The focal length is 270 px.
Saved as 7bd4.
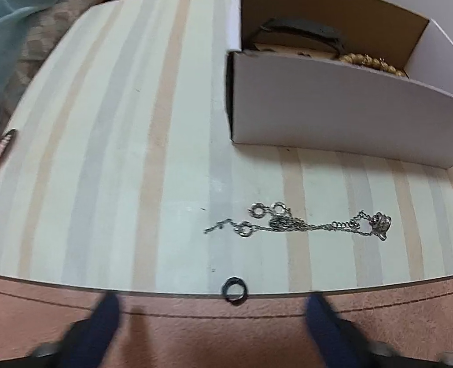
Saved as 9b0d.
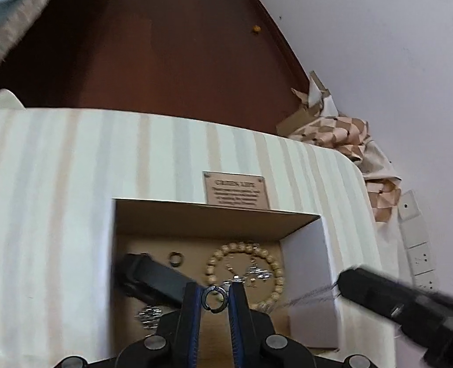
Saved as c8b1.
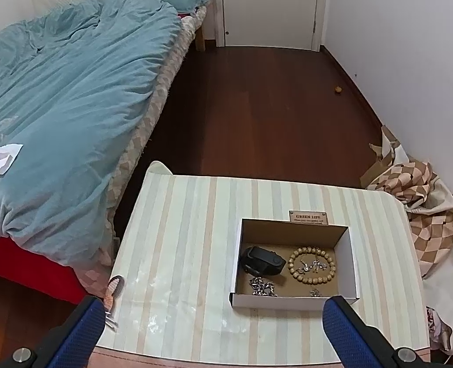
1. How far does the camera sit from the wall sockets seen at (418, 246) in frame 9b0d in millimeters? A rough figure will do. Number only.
674
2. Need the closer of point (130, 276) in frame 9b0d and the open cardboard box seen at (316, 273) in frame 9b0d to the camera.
point (130, 276) in frame 9b0d
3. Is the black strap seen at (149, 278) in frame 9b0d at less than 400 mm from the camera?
yes
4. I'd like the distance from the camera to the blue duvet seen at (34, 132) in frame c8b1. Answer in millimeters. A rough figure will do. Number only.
432
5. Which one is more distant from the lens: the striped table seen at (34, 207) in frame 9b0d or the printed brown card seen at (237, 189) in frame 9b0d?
printed brown card
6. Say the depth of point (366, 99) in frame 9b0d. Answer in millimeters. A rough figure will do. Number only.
906
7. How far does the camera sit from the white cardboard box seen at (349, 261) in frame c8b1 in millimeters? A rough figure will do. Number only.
369
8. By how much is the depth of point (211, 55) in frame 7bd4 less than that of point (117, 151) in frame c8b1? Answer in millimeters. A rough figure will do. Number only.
333
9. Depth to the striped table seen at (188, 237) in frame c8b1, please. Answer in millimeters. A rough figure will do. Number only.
463
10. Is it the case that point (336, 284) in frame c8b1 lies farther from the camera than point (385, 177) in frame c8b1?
no
